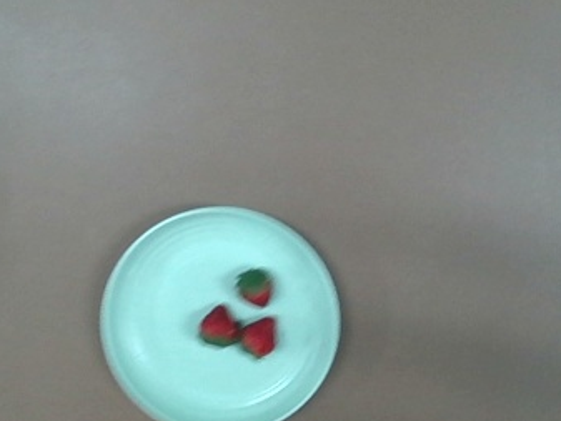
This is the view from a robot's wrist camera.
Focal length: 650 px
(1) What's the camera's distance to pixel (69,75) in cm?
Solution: About 54.0 cm.
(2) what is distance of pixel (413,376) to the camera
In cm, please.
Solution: About 57.2 cm.
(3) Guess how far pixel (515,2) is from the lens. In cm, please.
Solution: About 54.4 cm.
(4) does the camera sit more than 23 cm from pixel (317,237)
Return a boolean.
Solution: True
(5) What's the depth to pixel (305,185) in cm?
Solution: About 55.4 cm.
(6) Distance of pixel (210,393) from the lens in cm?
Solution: About 56.0 cm.
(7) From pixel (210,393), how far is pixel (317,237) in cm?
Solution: About 16.7 cm.
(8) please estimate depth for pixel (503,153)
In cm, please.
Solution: About 55.5 cm.
